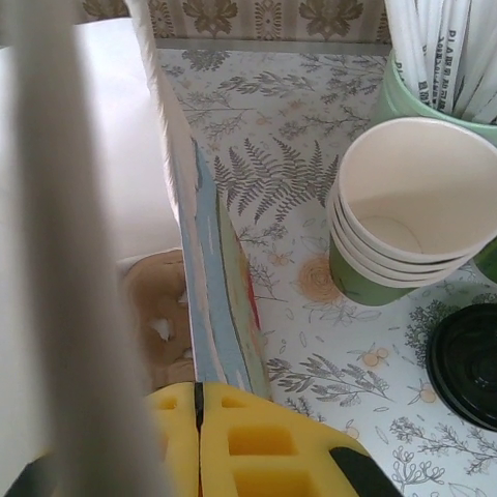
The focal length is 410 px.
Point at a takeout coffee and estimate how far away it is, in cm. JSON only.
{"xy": [480, 367], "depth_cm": 29.7}
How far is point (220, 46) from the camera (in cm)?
50.6
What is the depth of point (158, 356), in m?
0.318
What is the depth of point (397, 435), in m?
0.309
